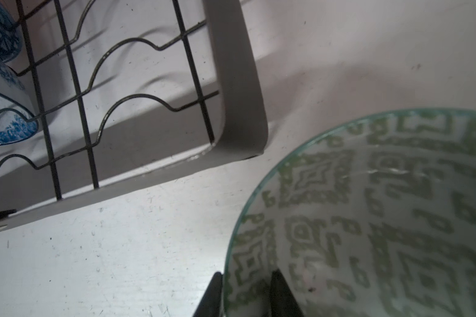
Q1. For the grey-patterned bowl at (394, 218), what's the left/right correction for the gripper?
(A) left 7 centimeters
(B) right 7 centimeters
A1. B

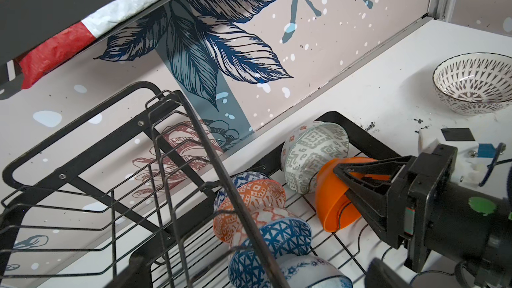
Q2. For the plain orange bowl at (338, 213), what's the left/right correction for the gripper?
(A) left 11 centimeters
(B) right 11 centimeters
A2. B

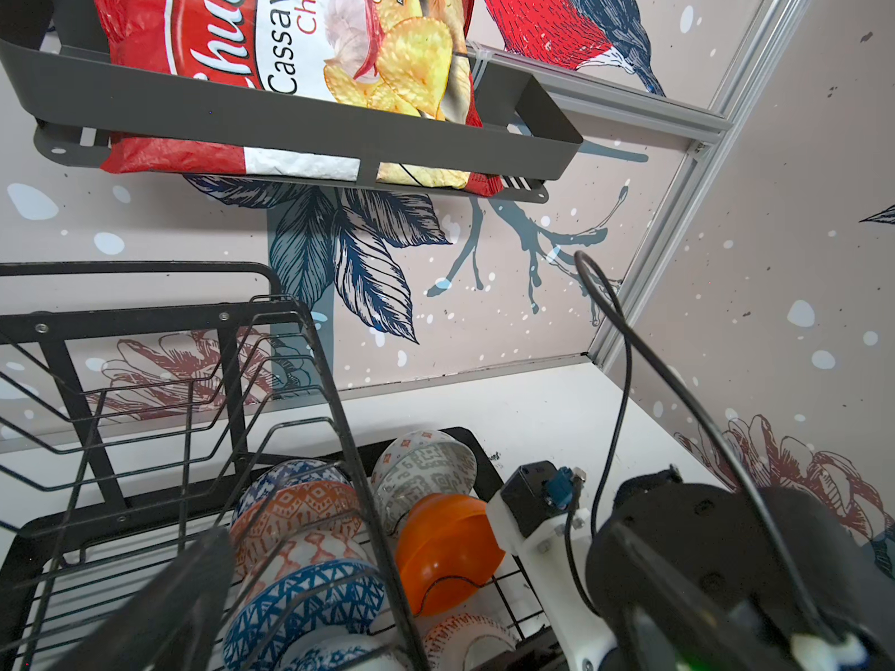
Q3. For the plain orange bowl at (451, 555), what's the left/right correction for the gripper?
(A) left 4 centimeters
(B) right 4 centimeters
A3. B

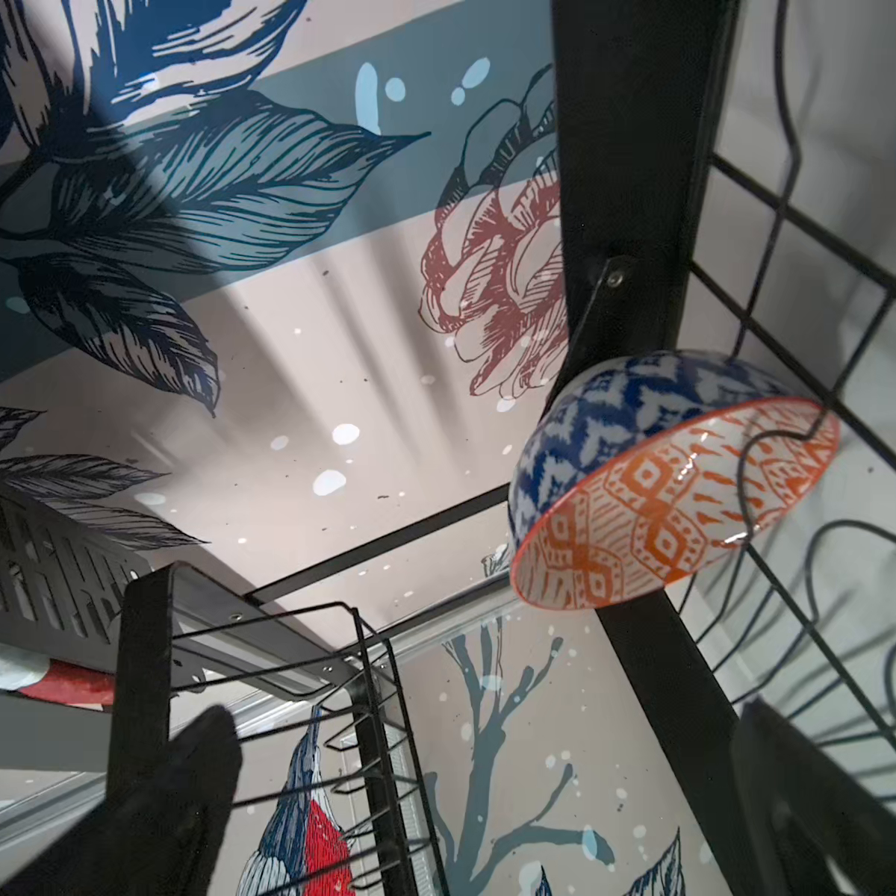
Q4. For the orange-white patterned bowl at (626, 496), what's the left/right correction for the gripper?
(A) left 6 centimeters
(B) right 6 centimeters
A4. B

